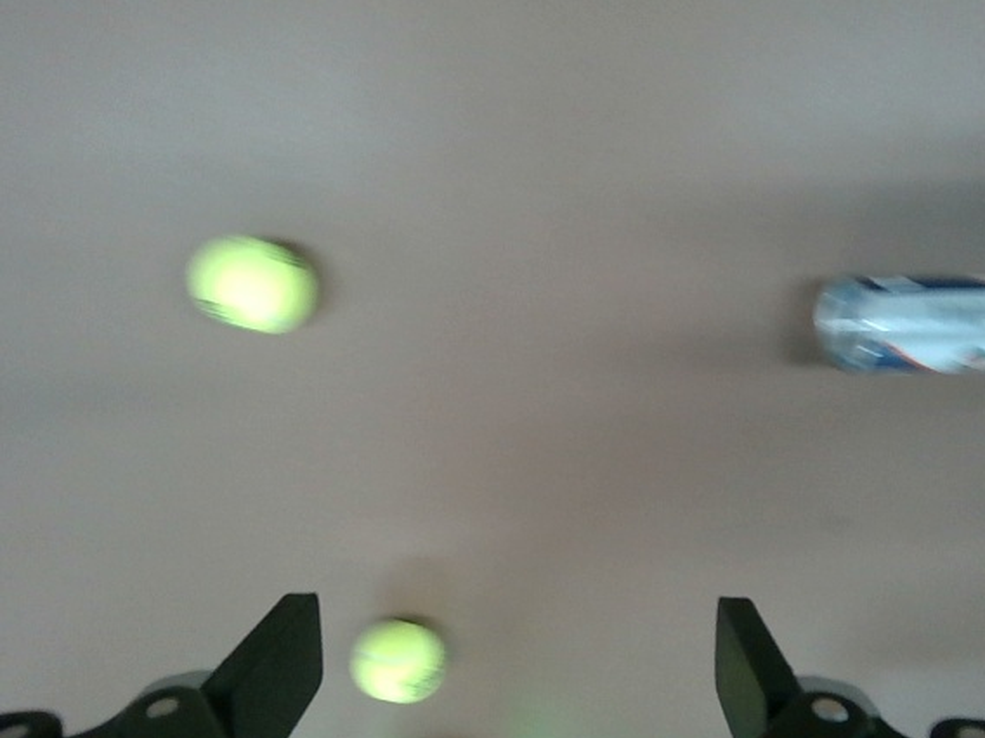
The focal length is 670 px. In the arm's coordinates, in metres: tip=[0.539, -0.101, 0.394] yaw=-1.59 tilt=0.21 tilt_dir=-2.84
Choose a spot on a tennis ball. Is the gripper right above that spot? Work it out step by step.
Tennis ball: at (252, 283)
Where the gripper would land: (513, 320)
Error right in the picture ≈ -0.181 m
Error up in the picture ≈ 0.045 m
Picture right, in the arm's axes = (cos(yaw), sin(yaw)) = (cos(-1.59), sin(-1.59)) = (-0.019, -1.000)
Picture up, in the arm's axes = (-sin(yaw), cos(yaw)) = (1.000, -0.019)
Move = error right * picture right + error up * picture up = -0.181 * (-0.019, -1.000) + 0.045 * (1.000, -0.019) = (0.048, 0.180) m
Goal = tip + move = (0.539, -0.101) + (0.048, 0.180) = (0.587, 0.079) m
Length of the move = sqrt(0.048^2 + 0.180^2) = 0.186 m
Lined up (within 0.02 m)? 0.186 >= 0.02, so no
